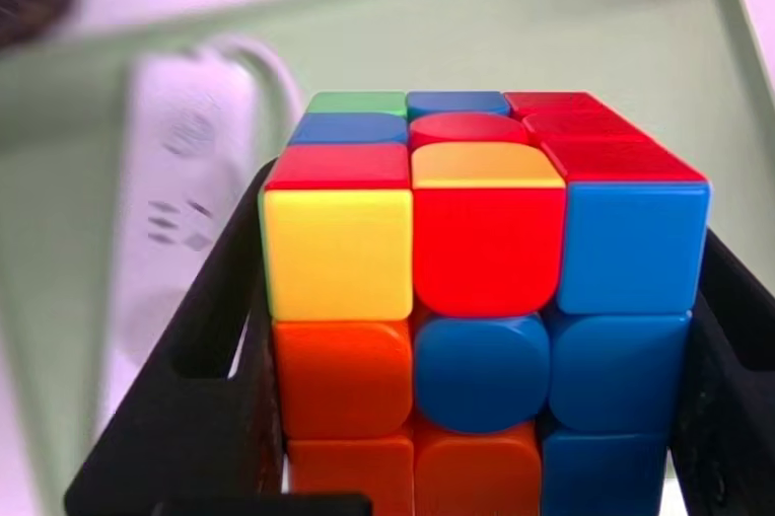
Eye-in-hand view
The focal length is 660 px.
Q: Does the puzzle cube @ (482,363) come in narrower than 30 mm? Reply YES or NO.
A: YES
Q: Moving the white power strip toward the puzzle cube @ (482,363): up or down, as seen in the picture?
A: down
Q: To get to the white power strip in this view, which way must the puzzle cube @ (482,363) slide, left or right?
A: left
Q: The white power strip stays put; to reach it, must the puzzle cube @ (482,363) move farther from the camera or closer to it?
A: farther
